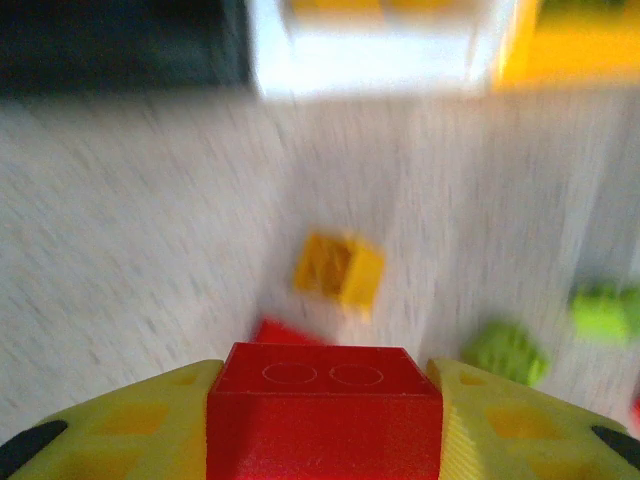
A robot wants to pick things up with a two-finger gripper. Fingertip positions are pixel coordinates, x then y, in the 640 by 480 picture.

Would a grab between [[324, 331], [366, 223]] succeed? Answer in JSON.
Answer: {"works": true}

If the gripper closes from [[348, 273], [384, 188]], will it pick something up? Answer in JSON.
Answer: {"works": false, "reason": "finger_hits_object"}

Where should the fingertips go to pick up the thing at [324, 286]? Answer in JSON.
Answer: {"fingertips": [[318, 322], [356, 225]]}

